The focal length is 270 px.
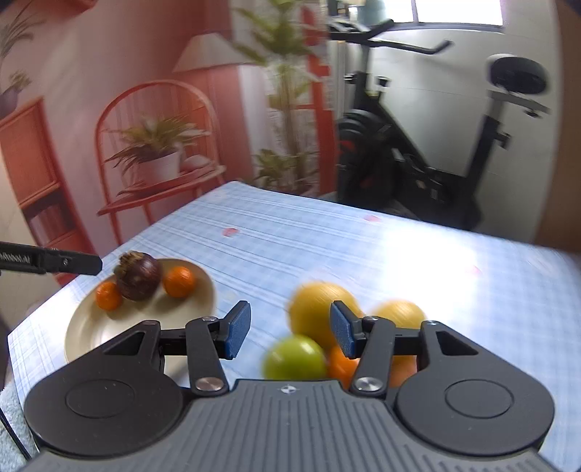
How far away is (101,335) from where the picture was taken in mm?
250

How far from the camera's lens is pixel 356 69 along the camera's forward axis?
0.980 metres

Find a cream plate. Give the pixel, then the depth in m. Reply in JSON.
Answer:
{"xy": [91, 327], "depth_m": 0.250}

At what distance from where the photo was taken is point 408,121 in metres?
1.175

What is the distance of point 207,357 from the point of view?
69 millimetres

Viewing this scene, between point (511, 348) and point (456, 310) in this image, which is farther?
point (456, 310)

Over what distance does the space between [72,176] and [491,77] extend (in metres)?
1.271

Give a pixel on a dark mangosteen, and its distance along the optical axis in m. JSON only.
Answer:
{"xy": [138, 277], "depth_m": 0.272}

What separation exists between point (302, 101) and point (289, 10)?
0.394m

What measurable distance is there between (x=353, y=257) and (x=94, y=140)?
81.5 centimetres

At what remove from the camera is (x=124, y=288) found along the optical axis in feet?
0.880

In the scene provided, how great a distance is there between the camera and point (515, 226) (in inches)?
35.22

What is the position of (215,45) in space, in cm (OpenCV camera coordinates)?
(-24.1, -64.4, 70.4)

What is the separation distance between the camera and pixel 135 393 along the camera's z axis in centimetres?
4.8

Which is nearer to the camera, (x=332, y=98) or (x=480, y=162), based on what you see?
(x=480, y=162)

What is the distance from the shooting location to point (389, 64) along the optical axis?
3.605ft

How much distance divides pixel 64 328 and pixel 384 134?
44.77 inches

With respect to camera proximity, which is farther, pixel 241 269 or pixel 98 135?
pixel 98 135

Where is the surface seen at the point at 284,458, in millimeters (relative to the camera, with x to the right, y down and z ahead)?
(-1, 38, 36)
